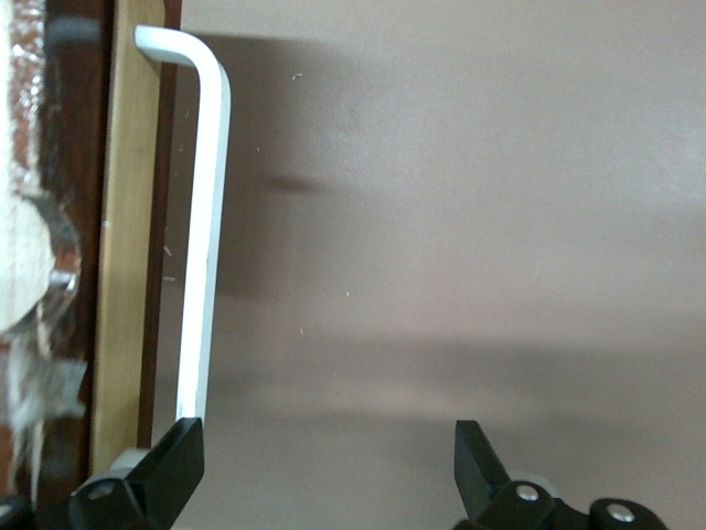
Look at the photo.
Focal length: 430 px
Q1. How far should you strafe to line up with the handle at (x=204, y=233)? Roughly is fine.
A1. 4 centimeters to the left

